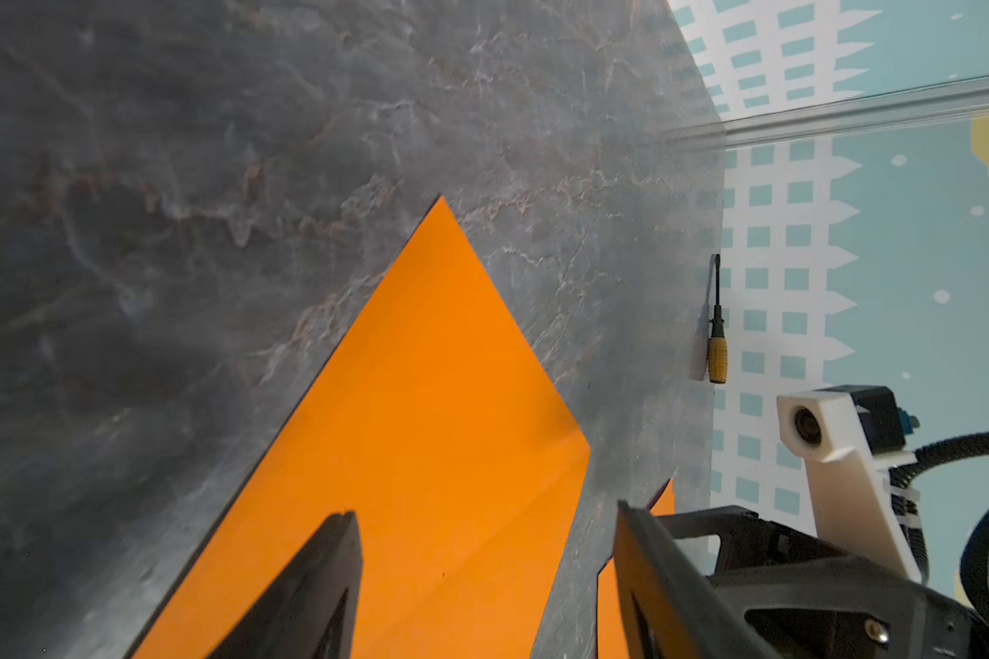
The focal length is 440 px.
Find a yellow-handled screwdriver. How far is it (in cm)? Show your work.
Position in the image: (717, 348)
Opposite edges: (717, 253), (717, 383)
Span in the image = 383 - 253 = 130 px
Real span ≈ 16.3 cm
Distance = focal length × real span / span in the image = 440 × 16.3 / 130 = 55.2 cm
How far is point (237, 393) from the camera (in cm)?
10.5
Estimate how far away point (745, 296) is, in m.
0.69
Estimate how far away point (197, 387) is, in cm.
9.8
